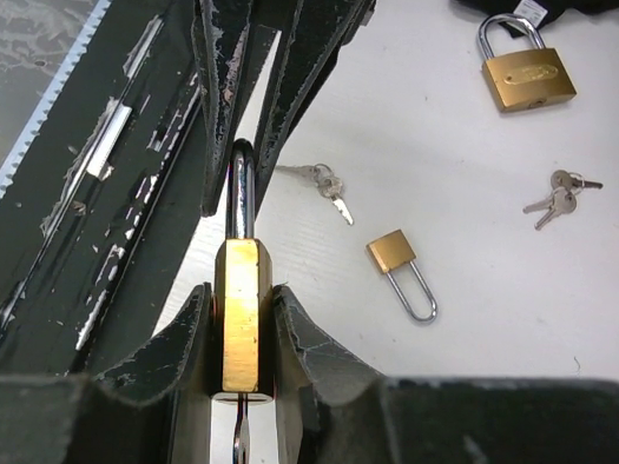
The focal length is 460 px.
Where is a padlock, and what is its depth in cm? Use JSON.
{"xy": [527, 78], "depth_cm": 39.6}
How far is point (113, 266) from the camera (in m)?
0.36
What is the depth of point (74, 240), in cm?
36.1
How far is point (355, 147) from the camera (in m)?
0.39
